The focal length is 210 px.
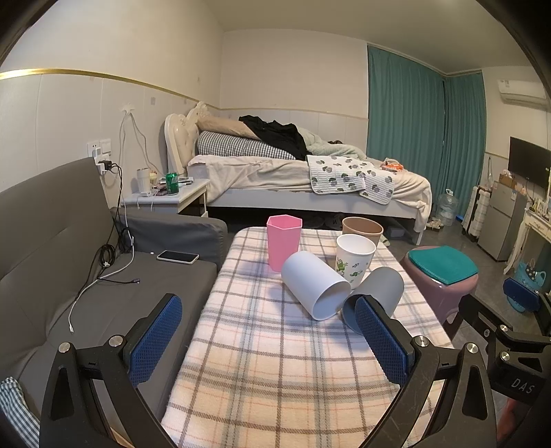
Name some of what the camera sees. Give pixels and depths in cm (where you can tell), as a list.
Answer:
- brown cup [362, 228]
- white leaf-print cup [355, 258]: 32.0 cm
- plaid-covered table [276, 362]: 22.7 cm
- phone [178, 257]: 77.5 cm
- pink hexagonal cup [283, 241]: 37.1 cm
- grey sofa [86, 293]

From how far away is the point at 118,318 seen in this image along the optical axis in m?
0.470

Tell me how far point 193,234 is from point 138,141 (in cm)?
81.3

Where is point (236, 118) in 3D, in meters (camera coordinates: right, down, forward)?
(-0.426, -1.617, 2.580)

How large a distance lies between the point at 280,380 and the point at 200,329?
130 mm

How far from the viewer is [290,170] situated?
1.428 m

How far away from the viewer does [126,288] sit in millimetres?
590

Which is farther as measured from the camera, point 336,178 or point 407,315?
point 336,178

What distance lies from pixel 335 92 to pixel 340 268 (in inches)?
117.07

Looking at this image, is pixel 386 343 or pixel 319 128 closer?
pixel 386 343

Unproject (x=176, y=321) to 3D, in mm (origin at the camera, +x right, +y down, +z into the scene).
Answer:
(-47, 44, 96)

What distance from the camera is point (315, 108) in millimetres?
2470

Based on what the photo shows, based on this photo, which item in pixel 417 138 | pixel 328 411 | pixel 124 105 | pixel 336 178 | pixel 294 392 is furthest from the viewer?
pixel 417 138

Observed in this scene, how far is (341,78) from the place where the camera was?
2.235 metres

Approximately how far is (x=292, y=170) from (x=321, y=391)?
139.8cm

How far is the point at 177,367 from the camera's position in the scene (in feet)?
1.301

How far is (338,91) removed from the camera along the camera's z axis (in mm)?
2329

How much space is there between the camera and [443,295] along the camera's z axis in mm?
408
